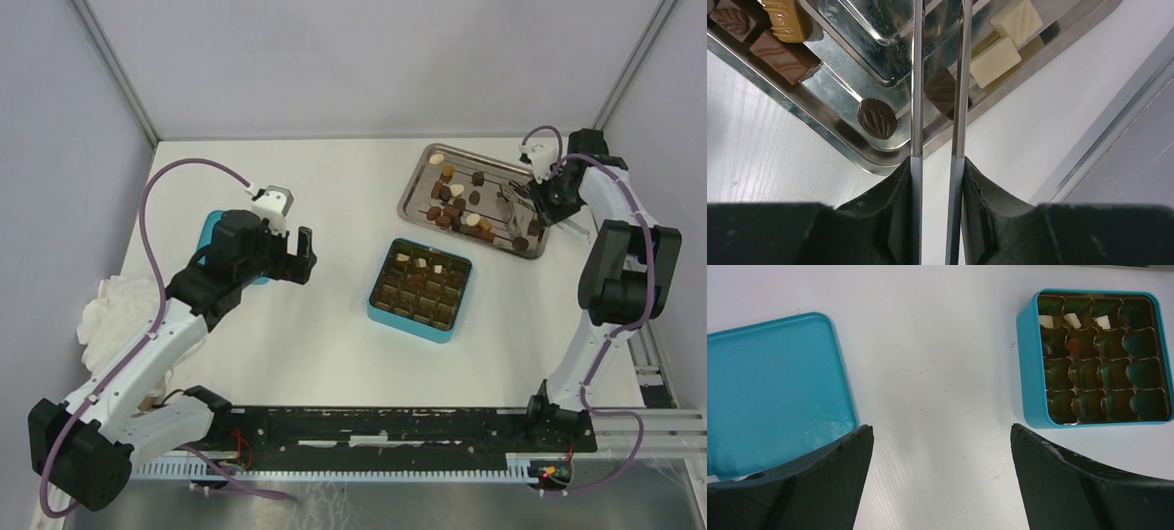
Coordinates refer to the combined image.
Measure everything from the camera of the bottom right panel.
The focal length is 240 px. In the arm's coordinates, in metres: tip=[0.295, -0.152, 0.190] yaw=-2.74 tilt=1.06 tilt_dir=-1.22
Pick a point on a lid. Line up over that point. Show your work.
Lid: at (767, 386)
Going straight down, the gripper lands at: (930, 434)
Offset right in the picture ≈ -0.216 m
Offset up in the picture ≈ 0.061 m
Picture right, in the arm's axes = (cos(yaw), sin(yaw)) = (cos(-2.74), sin(-2.74)) = (-0.920, -0.391)
Picture up, in the arm's axes = (-sin(yaw), cos(yaw)) = (0.391, -0.920)
Move = offset right × picture right + offset up × picture up = -0.216 × (-0.920, -0.391) + 0.061 × (0.391, -0.920) = (0.223, 0.028) m
Goal = tip + move = (0.295, -0.152) + (0.223, 0.028) = (0.518, -0.124) m
Distance to move = √(0.223² + 0.028²) = 0.225 m
Lined up before moving (within 0.02 m)? 0.225 ≥ 0.02, so no
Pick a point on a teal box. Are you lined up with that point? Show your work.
Teal box: at (1029, 364)
Going straight down, the gripper lands at: (930, 434)
Offset right in the picture ≈ 0.131 m
Offset up in the picture ≈ 0.091 m
Picture right, in the arm's axes = (cos(yaw), sin(yaw)) = (cos(-2.74), sin(-2.74)) = (-0.920, -0.391)
Picture up, in the arm's axes = (-sin(yaw), cos(yaw)) = (0.391, -0.920)
Move = offset right × picture right + offset up × picture up = 0.131 × (-0.920, -0.391) + 0.091 × (0.391, -0.920) = (-0.085, -0.135) m
Goal = tip + move = (0.295, -0.152) + (-0.085, -0.135) = (0.210, -0.287) m
Distance to move = √((-0.085)² + (-0.135)²) = 0.160 m
Lined up (within 0.02 m)? 0.160 ≥ 0.02, so no
